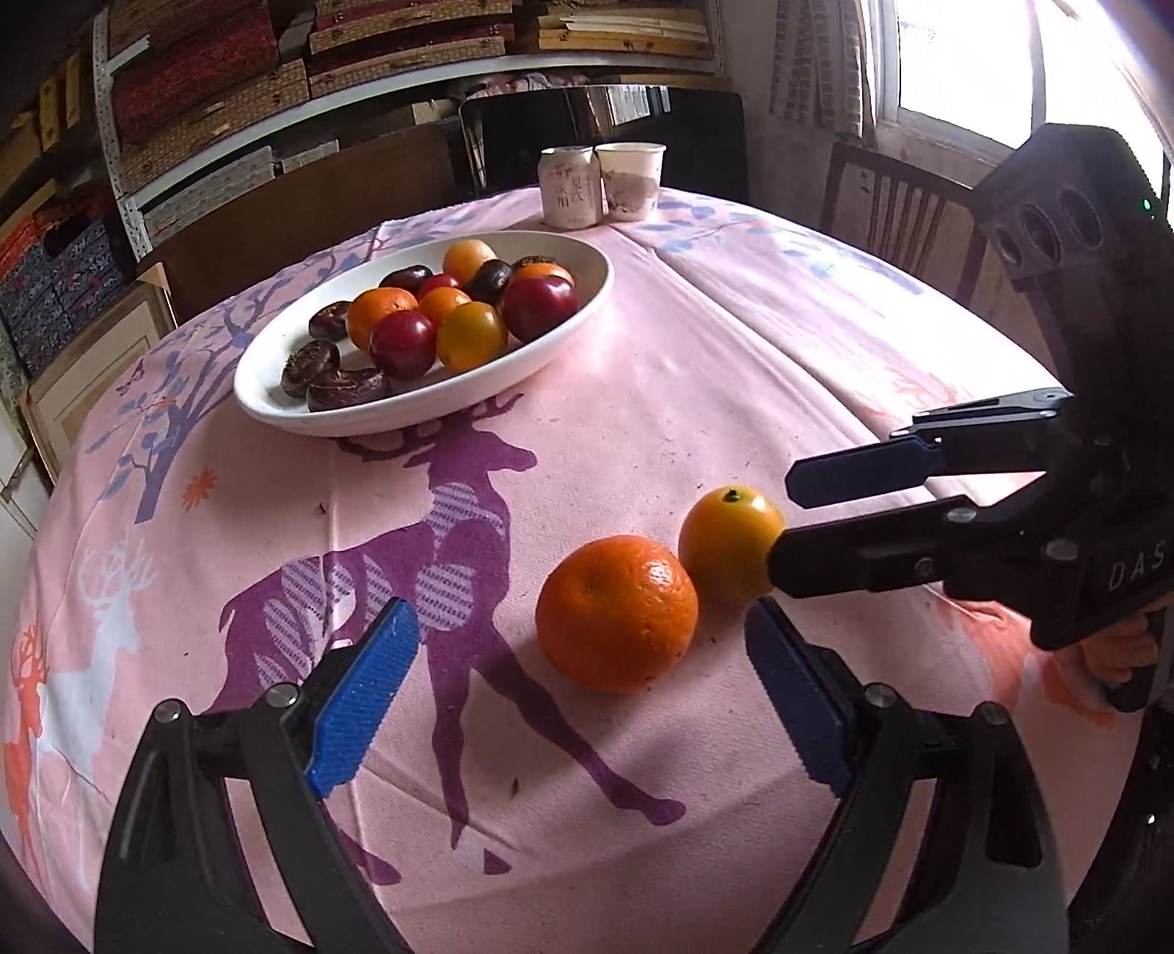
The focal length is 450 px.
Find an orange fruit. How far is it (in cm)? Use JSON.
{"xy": [617, 607], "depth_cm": 11.0}
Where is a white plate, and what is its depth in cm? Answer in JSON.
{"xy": [442, 392], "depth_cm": 17.7}
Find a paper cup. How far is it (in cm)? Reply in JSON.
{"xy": [629, 166], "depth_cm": 37.3}
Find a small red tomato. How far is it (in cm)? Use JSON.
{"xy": [405, 336], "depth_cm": 21.1}
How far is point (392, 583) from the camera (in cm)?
15.9
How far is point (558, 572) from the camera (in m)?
0.123
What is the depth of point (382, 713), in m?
0.086
